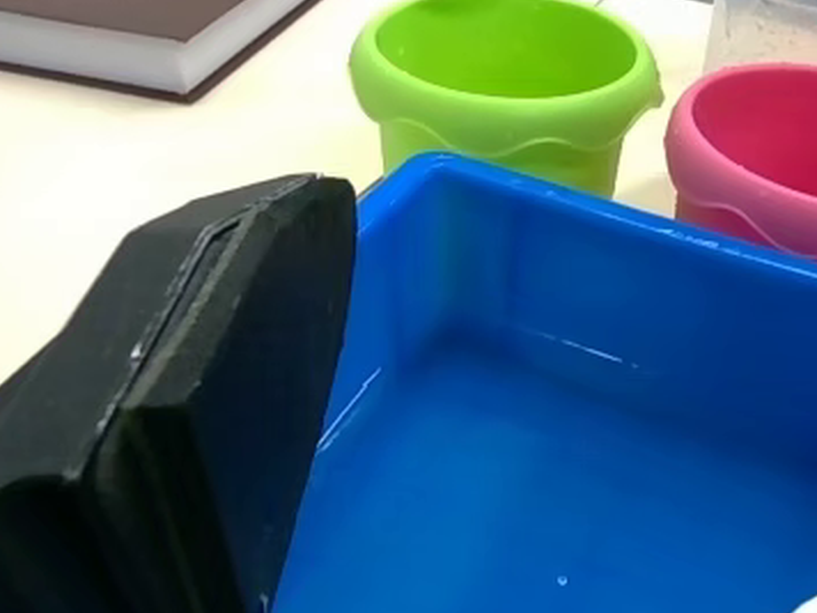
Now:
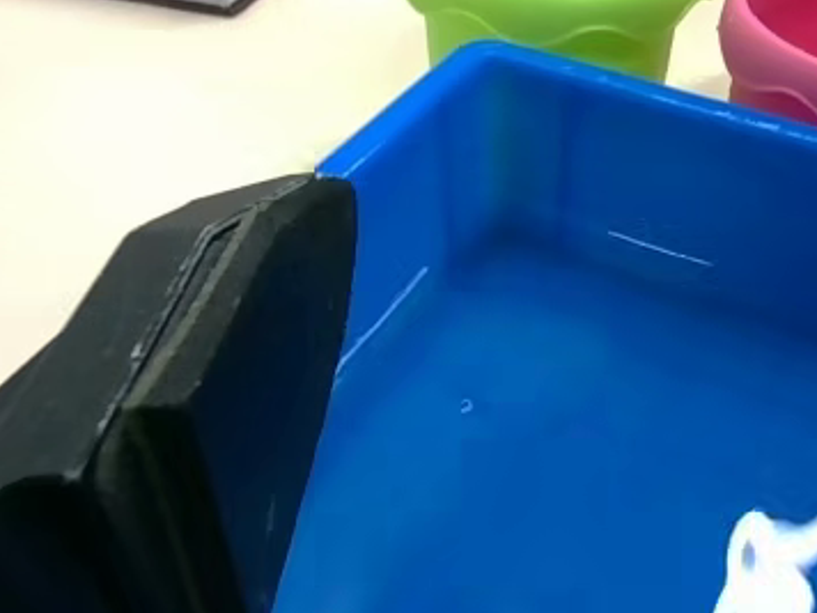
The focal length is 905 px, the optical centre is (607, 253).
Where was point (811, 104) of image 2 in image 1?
[752, 222]
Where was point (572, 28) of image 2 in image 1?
[522, 141]
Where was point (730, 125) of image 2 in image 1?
[674, 242]
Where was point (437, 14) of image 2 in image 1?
[390, 124]
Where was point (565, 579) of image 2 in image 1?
out of view
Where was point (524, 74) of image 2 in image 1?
[473, 188]
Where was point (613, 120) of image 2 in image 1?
[560, 235]
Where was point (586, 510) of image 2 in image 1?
out of view
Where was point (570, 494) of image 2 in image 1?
out of view
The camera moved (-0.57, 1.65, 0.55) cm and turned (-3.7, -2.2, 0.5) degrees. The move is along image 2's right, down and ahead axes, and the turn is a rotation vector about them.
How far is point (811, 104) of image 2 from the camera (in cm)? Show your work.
Same point in image 1: (752, 222)
Lens distortion: small
With the camera's turn undone = (752, 222) rotated by (3.7, 2.2, -0.5) degrees = (788, 161)
Disparity in y = 161 - 104 = 57 px
Pixels from centre = 161 - 253 = -92 px
Depth = (focal length * move down - pixels from centre * move ahead) / disparity = (905 * 1.65 - (-92) * 0.55) / 57 = (1493.25 - (-50.6)) / 57 = 1543.85 / 57 = 27.1 cm
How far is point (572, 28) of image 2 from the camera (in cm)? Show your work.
Same point in image 1: (522, 141)
Lens distortion: small
With the camera's turn undone = (522, 141) rotated by (3.7, 2.2, -0.5) degrees = (555, 82)
Disparity in y = 82 - 28 = 54 px
Pixels from centre = 82 - 253 = -171 px
Depth = (focal length * move down - pixels from centre * move ahead) / disparity = (905 * 1.65 - (-171) * 0.55) / 54 = (1493.25 - (-94.05)) / 54 = 1587.3 / 54 = 29.4 cm
